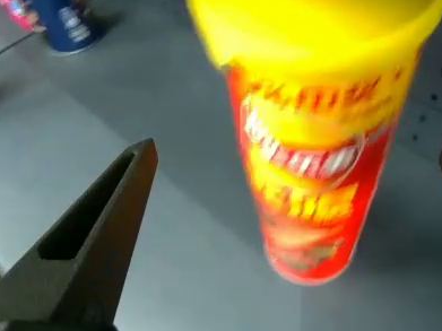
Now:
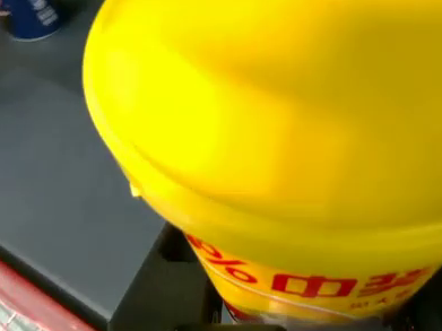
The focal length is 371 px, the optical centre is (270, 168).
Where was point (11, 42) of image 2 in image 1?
[45, 55]
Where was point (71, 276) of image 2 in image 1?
hidden
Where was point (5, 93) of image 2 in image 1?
[29, 102]
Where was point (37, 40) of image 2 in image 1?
[70, 54]
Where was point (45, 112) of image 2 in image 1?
[58, 125]
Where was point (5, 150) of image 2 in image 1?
[14, 158]
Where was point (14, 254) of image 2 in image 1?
out of view
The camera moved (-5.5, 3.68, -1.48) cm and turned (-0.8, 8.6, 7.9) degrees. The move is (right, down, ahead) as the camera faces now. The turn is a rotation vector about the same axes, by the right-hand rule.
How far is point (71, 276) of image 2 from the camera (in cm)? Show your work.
Match in image 1: hidden, so can't triangulate
Depth ≈ 25.4 cm
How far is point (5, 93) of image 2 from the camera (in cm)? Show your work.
Match in image 1: (29, 102)
Lens distortion: small
With the camera's turn undone = (29, 102) rotated by (0.8, -8.6, -7.9) degrees = (-68, 130)
Shift in x = -68 − 5 = -73 px
Pixels from centre = -68 − 270 = -338 px
Depth = (focal length × move right − pixels from centre × move ahead) / shift = (371 × (-5.5) − (-338) × (-1.48)) / (-73) = (-2040.5 − 500.24) / (-73) = -2540.74 / (-73) = 34.8 cm
